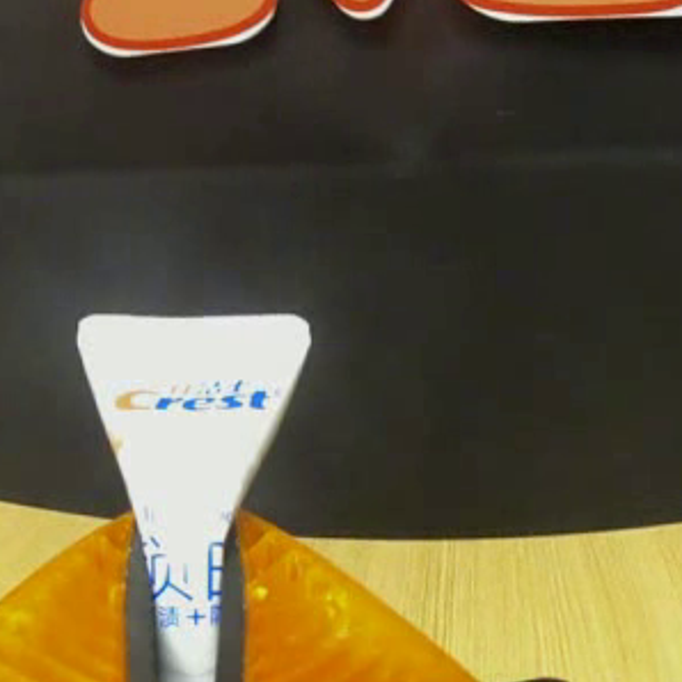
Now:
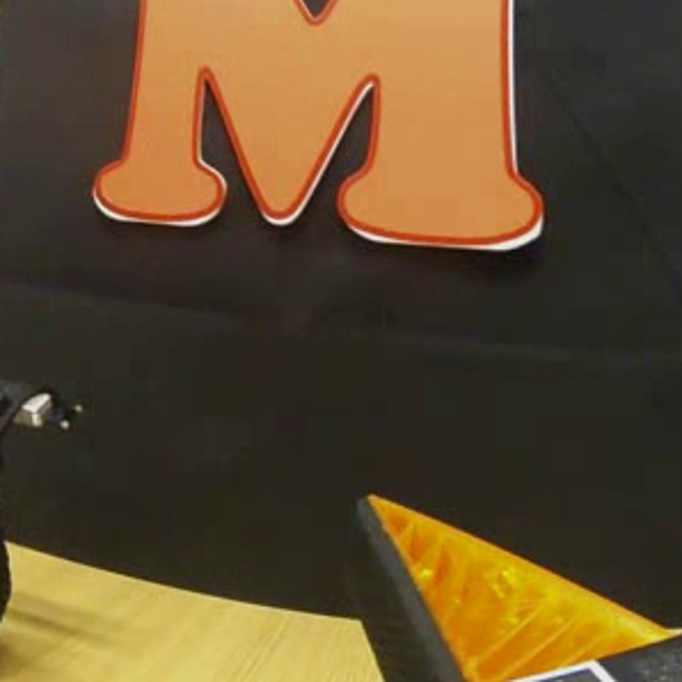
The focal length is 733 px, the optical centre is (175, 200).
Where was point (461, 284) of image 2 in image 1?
[629, 73]
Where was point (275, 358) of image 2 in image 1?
[404, 215]
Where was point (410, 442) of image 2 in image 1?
[608, 303]
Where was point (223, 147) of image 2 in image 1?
out of view
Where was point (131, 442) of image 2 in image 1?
hidden
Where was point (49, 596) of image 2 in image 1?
hidden
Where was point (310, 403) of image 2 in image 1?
[464, 272]
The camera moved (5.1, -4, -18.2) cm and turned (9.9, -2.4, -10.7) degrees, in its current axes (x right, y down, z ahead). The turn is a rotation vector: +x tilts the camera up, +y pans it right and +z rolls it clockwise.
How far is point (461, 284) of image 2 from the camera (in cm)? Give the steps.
In image 1: (629, 73)
Lens distortion: too large to triangulate
Depth ≈ 48.3 cm
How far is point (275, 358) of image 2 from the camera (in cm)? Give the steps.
In image 1: (404, 215)
Lens distortion: too large to triangulate
Depth ≈ 54.4 cm
